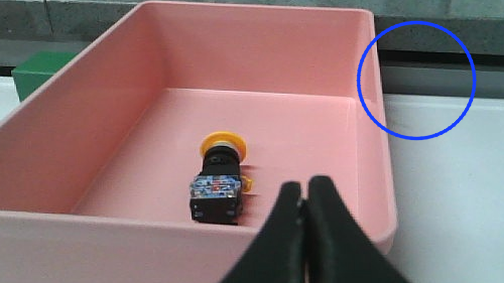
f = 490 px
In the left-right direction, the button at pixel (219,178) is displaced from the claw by 7 cm to the left.
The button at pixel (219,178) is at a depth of 37 cm.
